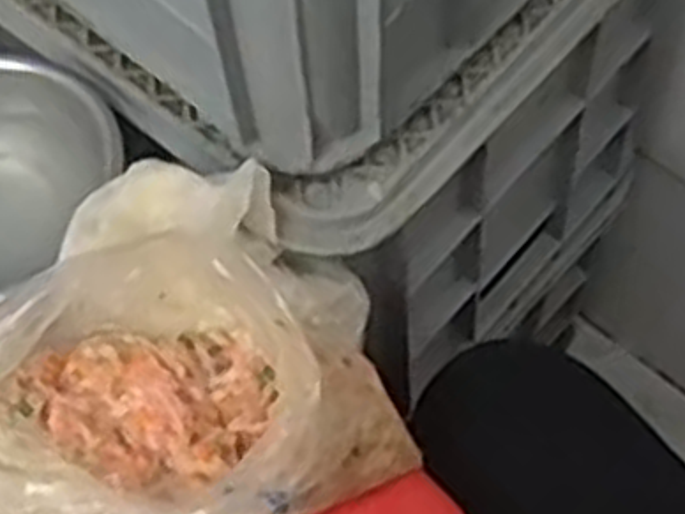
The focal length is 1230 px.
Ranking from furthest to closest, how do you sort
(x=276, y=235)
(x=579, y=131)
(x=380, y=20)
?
1. (x=579, y=131)
2. (x=276, y=235)
3. (x=380, y=20)

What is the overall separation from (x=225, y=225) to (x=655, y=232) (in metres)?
0.59

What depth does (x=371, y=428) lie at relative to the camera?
583 mm

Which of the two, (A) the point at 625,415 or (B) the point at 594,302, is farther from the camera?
(B) the point at 594,302

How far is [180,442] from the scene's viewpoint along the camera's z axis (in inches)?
22.30

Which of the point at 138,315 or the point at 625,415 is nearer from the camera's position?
the point at 138,315

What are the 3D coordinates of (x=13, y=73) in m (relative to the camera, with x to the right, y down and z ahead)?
(-0.184, -0.102, 0.684)

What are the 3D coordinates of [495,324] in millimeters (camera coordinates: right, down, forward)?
(118, 52, 947)

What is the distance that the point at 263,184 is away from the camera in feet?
2.03

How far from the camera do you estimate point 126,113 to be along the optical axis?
686 mm

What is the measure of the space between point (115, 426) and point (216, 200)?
121 mm

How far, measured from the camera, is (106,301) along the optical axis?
594 millimetres

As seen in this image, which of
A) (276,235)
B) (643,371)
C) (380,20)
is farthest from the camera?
(643,371)

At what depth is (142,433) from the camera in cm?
59.2

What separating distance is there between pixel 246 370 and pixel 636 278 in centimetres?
65.9

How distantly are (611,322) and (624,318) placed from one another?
36 mm

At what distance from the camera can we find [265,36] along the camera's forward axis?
1.889 feet

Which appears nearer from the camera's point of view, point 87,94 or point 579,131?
point 87,94

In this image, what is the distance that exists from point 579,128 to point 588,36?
9.5 centimetres

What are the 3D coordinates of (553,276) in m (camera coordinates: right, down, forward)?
(0.167, 0.015, 0.977)

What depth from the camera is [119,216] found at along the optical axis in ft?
2.00

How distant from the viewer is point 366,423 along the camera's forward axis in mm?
580

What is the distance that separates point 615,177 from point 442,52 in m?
0.38
